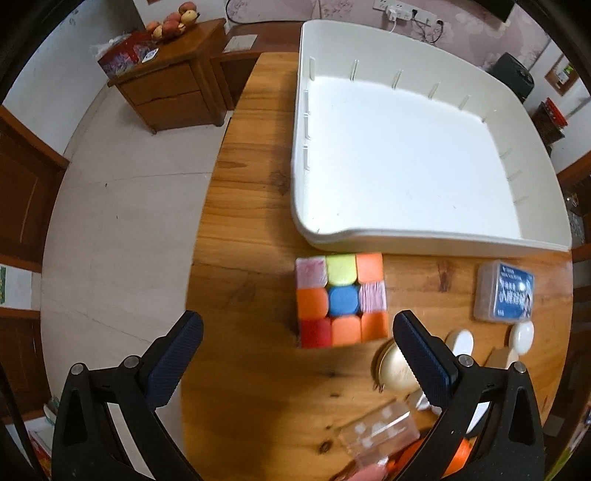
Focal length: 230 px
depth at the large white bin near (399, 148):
232 mm
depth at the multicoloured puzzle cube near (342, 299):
143 mm
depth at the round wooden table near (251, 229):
215 mm
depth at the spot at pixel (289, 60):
267 mm
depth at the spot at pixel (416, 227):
212 mm
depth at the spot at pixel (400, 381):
162 mm
